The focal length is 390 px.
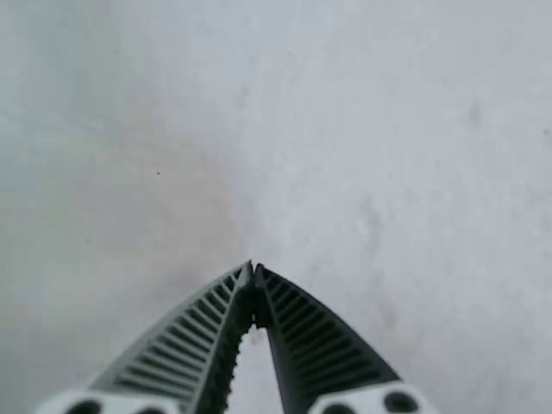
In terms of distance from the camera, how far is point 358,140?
13.6 centimetres

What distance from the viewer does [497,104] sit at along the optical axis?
0.449ft

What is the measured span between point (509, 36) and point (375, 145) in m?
0.061

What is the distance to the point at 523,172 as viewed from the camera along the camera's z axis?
137 mm

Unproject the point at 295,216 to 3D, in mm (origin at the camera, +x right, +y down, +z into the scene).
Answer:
(10, 5, 137)

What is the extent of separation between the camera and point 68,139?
137 mm

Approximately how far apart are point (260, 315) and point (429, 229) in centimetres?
6.7

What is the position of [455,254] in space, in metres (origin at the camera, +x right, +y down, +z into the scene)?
(0.066, 0.018, 0.138)

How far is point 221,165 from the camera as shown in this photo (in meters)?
0.136

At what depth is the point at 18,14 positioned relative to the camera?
0.443 ft

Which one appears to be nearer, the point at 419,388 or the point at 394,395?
the point at 394,395

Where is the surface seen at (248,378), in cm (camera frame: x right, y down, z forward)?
(-0.6, 6.3, 14.0)

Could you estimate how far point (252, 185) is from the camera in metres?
0.136

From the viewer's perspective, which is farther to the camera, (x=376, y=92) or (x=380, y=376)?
(x=376, y=92)

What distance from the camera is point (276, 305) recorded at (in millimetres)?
109

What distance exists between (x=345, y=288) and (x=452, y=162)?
2.26 inches

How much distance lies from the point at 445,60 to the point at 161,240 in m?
0.117

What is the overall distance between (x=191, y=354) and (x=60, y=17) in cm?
12.1

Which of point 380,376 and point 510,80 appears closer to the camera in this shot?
point 380,376

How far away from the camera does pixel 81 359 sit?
143mm

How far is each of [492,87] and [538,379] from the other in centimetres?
10.5
